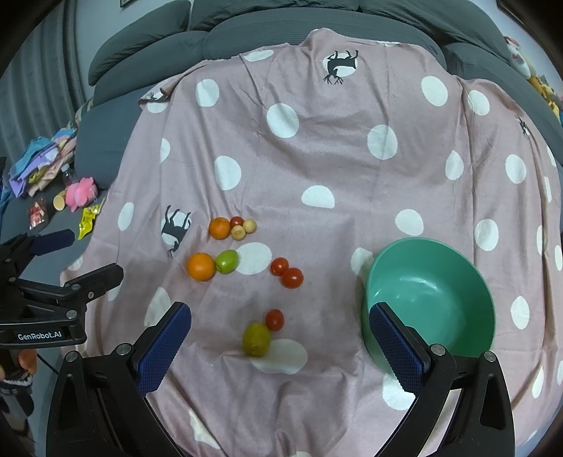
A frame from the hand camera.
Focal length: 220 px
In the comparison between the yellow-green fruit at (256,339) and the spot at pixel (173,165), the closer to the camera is the yellow-green fruit at (256,339).
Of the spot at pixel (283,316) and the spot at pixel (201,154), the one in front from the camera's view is the spot at pixel (283,316).
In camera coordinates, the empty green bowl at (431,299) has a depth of 10.9 in.
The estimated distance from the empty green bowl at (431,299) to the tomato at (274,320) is 9.8 in.
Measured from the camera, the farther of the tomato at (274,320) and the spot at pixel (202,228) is the spot at pixel (202,228).
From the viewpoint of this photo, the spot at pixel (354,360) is 8.0 in away.
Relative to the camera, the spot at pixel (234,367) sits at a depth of 8.4 in.
